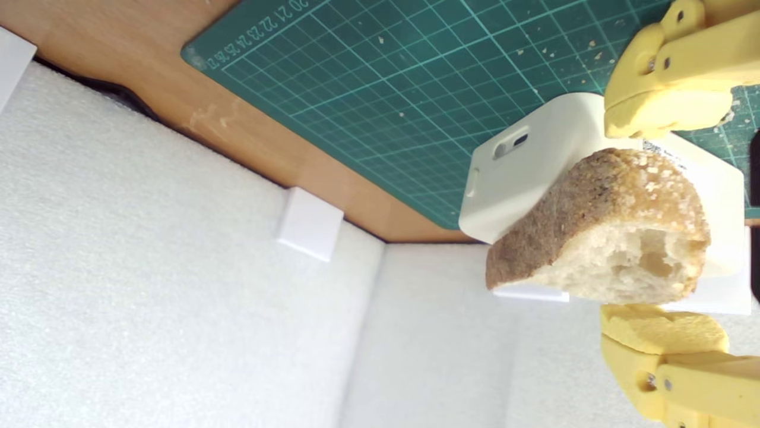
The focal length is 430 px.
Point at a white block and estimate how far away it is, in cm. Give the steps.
Pixel: (310, 226)
Opposite edges: (301, 251), (318, 198)
Span in the image = √((318 − 301)² + (251 − 198)²) = 56 px
Physical span ≈ 6.6 cm
Distance = focal length × physical span ÷ span in the image = 430 × 6.6 ÷ 56 = 50.7 cm
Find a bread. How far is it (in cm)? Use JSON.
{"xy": [595, 224], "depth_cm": 17.2}
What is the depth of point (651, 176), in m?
0.168
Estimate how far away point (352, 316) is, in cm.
55.1
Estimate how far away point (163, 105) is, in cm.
39.0
